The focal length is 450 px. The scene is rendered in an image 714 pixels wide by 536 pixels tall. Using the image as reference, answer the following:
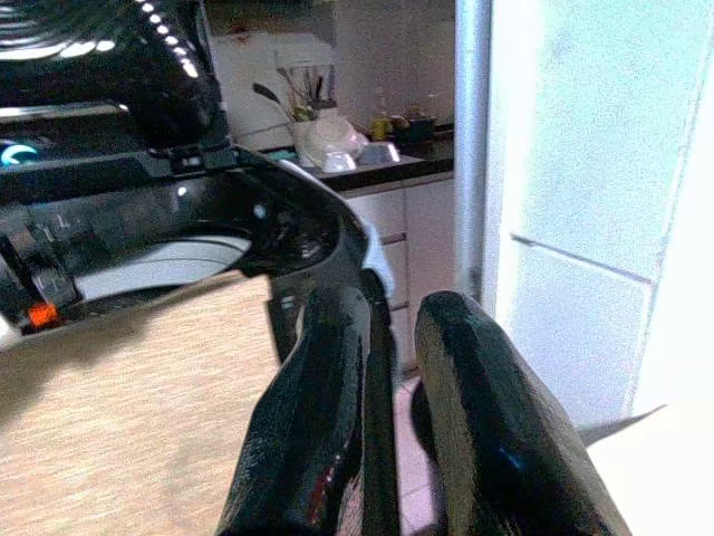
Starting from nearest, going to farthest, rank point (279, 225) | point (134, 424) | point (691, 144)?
point (691, 144) → point (134, 424) → point (279, 225)

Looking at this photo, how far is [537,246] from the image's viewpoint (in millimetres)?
365

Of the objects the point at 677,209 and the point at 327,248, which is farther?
the point at 327,248

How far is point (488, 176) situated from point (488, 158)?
16mm

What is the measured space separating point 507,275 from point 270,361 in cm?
22.0

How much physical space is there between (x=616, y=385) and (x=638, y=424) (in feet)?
0.094

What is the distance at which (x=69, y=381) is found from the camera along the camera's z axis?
32.0 centimetres

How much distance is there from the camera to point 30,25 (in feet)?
1.934

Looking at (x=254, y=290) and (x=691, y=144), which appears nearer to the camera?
(x=691, y=144)

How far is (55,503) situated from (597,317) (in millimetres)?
416

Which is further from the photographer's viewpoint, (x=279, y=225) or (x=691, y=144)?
(x=279, y=225)

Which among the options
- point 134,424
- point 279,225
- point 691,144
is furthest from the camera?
point 279,225

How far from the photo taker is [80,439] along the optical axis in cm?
32.7

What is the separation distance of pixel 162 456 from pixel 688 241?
0.397 metres

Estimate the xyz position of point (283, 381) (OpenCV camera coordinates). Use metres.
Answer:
(-0.011, 0.018, 0.070)

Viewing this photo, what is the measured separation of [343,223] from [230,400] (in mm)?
191

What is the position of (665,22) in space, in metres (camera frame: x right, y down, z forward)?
(0.171, -0.131, 0.243)

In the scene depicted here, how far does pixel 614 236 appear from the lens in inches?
11.85

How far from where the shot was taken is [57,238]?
637mm

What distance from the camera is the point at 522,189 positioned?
361 millimetres

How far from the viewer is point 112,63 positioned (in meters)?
0.631

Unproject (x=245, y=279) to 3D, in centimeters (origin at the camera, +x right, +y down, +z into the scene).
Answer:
(-9.0, 1.4, 38.1)

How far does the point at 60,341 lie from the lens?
0.321 meters
